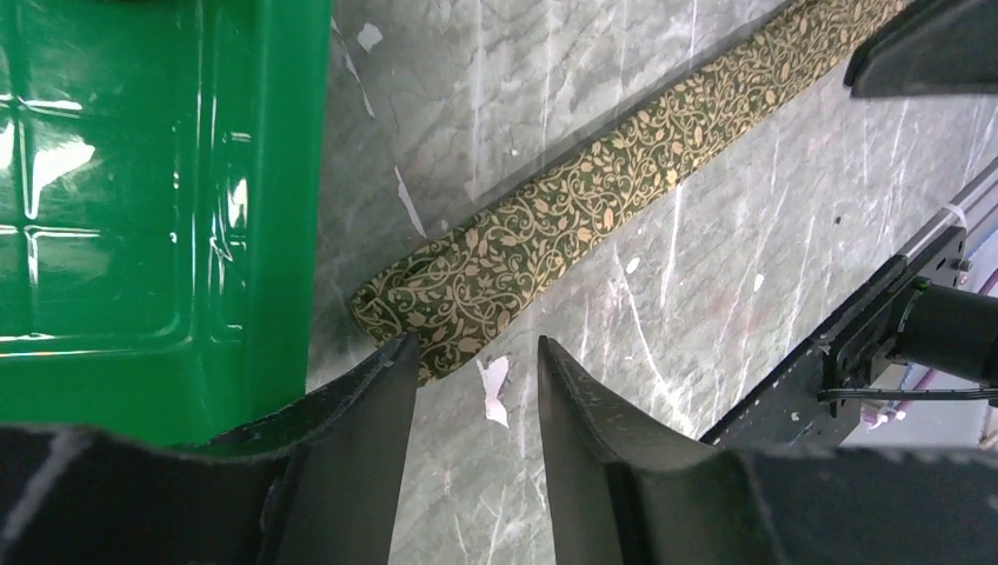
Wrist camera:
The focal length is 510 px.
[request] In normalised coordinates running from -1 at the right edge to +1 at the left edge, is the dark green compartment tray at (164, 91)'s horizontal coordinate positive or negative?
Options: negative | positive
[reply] positive
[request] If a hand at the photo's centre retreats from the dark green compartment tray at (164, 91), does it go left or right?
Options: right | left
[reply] right
